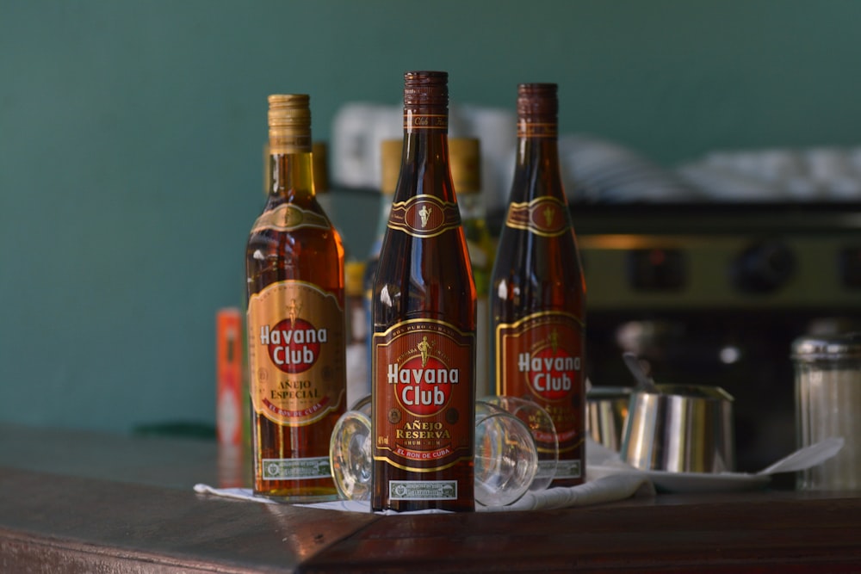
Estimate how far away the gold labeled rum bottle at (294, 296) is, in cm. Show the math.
Edges: (289, 94), (302, 498)
Physical size ≈ 30.3 cm
Size in the image = √((302 − 289)² + (498 − 94)²) = 404 px
Focal length ≈ 2620 px
Distance from the camera = focal length × physical size / size in the image = 2620 × 30.3 / 404 = 196.5 cm
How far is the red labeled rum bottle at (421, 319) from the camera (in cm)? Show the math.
Edges: (424, 70), (421, 510)
Physical size ≈ 31.1 cm
Size in the image = √((424 − 421)² + (510 − 70)²) = 440 px
Distance from the camera = focal length × physical size / size in the image = 2620 × 31.1 / 440 = 185.2 cm
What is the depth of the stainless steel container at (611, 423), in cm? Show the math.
Edges: (615, 386), (615, 451)
Physical size ≈ 5.7 cm
Size in the image = 451 − 386 = 65 px
Distance from the camera = focal length × physical size / size in the image = 2620 × 5.7 / 65 = 229.8 cm
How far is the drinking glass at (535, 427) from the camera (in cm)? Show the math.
Edges: (496, 396), (547, 488)
Physical size ≈ 8.0 cm
Size in the image = √((547 − 496)² + (488 − 396)²) = 105 px
Distance from the camera = focal length × physical size / size in the image = 2620 × 8.0 / 105 = 199.6 cm
